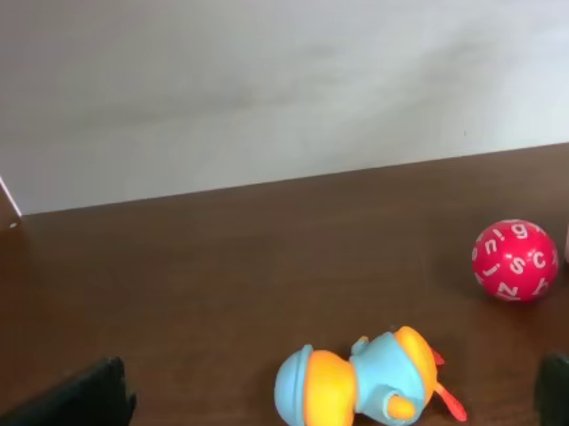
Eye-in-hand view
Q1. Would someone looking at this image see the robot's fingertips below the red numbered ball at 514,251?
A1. Yes.

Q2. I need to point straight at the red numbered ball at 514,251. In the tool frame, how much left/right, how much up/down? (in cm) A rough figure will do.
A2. right 13; down 8

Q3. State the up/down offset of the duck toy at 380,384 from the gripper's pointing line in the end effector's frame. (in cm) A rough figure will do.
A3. down 12

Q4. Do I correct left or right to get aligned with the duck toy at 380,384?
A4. right

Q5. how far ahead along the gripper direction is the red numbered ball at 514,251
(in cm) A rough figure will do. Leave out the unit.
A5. 21

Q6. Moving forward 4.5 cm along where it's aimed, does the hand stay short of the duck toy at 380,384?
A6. Yes.

